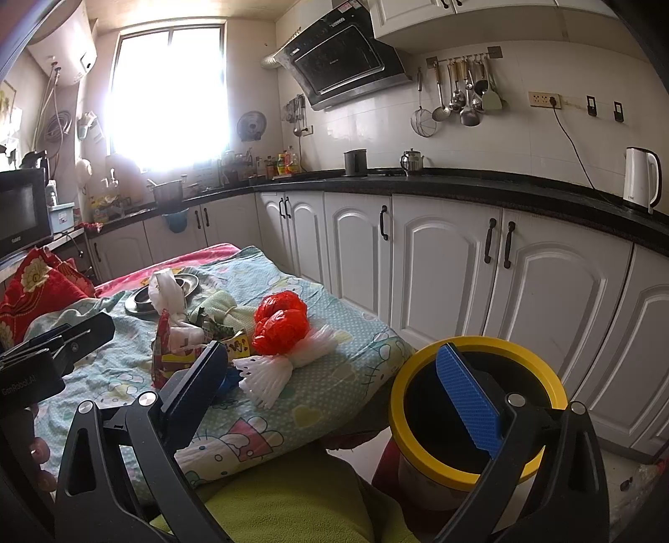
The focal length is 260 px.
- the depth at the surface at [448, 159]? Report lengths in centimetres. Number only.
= 114.1
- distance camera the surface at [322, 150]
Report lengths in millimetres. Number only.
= 1902
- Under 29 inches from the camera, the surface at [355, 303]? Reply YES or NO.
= NO
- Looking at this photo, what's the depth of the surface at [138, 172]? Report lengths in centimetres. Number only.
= 154.3
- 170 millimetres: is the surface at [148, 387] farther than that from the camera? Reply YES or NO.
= YES
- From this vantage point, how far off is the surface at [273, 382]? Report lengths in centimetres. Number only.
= 25.6
